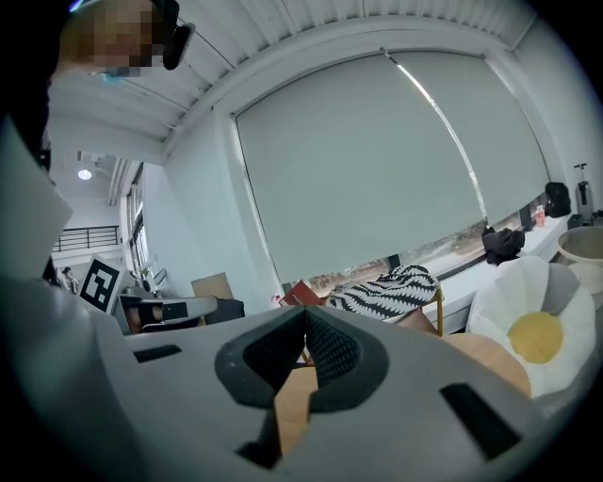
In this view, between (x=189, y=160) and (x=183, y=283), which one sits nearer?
(x=189, y=160)

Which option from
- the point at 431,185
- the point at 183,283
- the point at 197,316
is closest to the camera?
the point at 197,316

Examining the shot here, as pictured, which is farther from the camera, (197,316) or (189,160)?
(189,160)

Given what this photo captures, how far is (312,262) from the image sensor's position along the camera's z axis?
1.075m

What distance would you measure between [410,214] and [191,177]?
6.601ft

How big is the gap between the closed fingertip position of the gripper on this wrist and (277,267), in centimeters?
111.0

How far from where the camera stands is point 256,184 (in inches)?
45.88

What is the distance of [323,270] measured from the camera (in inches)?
41.50

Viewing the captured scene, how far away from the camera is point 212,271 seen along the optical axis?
1165mm

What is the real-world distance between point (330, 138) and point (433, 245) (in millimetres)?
1359

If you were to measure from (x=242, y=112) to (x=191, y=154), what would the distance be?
0.729m

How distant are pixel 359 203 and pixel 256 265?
0.862 metres

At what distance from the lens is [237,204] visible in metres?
1.011

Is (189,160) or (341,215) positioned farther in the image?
(189,160)

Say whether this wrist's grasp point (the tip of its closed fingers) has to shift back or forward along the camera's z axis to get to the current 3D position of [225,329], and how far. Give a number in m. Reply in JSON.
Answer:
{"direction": "back", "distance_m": 0.041}

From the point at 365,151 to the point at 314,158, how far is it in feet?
1.244

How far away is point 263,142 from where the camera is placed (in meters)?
1.115

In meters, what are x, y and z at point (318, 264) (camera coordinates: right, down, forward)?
(0.096, 0.204, 1.061)

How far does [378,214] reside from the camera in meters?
0.907

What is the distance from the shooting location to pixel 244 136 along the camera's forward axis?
1.171m

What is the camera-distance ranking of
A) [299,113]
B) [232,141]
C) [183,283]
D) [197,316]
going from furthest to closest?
[183,283] → [232,141] → [299,113] → [197,316]

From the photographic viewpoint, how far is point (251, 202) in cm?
116.5

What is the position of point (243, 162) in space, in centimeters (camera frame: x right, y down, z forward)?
(-60.3, -72.1, 121.3)

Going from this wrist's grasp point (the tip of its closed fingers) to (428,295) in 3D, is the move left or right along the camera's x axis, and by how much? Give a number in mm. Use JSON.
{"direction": "right", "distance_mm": 461}

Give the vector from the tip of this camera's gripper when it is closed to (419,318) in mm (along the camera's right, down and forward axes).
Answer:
(624, 391, 480)

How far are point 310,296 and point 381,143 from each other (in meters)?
1.131

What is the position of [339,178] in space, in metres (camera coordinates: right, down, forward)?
(0.239, -0.421, 0.961)
